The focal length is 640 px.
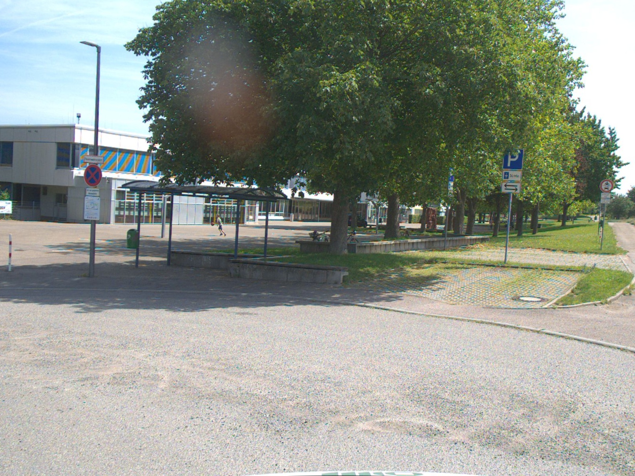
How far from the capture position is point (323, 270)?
641 inches

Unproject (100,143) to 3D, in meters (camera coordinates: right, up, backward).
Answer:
(-19.48, 8.10, -58.27)

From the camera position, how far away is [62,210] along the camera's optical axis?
6149cm

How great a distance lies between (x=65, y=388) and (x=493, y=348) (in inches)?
207

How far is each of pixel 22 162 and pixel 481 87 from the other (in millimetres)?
55957

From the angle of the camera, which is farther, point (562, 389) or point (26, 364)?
point (26, 364)

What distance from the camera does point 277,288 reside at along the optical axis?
1544 centimetres

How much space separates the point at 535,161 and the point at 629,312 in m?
23.0

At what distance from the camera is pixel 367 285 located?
52.9 feet

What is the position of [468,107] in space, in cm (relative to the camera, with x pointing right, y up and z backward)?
(368, 302, -1545)

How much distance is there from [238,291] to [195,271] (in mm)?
5263

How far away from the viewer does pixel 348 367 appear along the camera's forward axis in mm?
7266

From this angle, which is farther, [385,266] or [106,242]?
[106,242]

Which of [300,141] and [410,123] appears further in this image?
[410,123]

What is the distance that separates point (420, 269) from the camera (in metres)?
18.6

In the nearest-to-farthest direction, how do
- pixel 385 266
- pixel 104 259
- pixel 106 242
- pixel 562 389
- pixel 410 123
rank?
pixel 562 389, pixel 410 123, pixel 385 266, pixel 104 259, pixel 106 242

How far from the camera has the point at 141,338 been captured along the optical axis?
9.36 metres

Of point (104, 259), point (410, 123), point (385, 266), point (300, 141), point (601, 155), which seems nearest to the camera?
point (300, 141)

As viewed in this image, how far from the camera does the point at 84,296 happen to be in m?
14.7

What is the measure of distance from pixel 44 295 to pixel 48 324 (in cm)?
458

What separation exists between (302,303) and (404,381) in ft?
22.6

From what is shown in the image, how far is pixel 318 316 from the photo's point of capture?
11481 mm

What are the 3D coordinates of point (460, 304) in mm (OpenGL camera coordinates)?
(3040, -1336, -13527)
